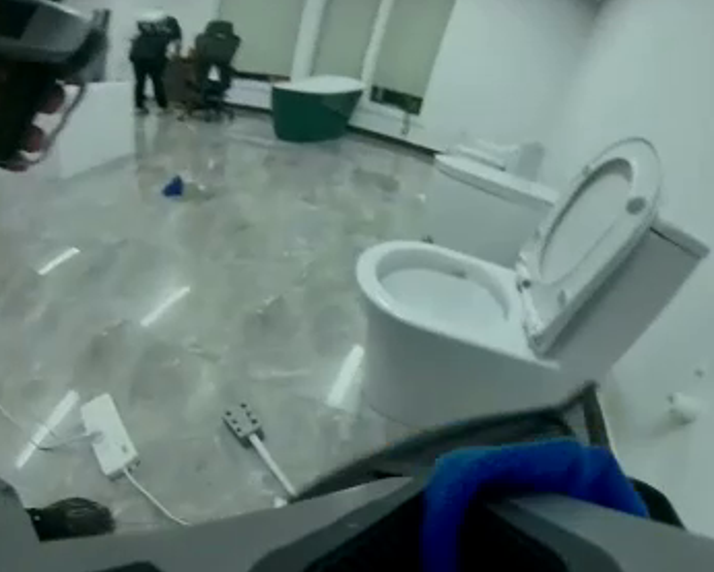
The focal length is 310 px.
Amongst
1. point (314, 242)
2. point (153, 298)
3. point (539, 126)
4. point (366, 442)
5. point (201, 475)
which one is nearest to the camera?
point (201, 475)

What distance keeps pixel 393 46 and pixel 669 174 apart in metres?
3.267

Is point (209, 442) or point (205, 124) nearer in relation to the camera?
point (209, 442)

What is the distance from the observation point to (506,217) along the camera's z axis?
4.081 feet

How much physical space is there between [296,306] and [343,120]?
2599 mm

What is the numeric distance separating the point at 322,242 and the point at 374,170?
129.5cm

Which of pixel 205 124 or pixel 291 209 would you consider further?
pixel 205 124

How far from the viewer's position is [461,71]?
2.789m

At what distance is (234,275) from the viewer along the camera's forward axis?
3.899 ft

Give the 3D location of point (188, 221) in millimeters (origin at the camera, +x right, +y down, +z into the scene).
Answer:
(-798, -307, 1464)

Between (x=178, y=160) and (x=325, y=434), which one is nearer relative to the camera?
(x=325, y=434)

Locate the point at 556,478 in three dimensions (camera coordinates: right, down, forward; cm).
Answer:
(6.0, 6.1, 7.2)

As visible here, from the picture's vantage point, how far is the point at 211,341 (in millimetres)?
920

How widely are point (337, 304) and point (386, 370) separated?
0.492 meters

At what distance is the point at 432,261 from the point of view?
0.812m

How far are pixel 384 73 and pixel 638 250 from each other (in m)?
3.676

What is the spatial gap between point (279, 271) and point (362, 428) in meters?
0.721

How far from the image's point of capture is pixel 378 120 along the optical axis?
11.076 ft

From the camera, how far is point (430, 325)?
56.0 cm

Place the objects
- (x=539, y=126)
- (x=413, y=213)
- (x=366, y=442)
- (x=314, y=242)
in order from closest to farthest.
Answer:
(x=366, y=442), (x=314, y=242), (x=413, y=213), (x=539, y=126)

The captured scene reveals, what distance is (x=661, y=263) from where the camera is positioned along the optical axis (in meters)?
0.317

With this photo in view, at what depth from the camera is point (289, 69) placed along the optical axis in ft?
11.261

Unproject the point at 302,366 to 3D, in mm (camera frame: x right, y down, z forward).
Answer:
(-163, 229, 897)
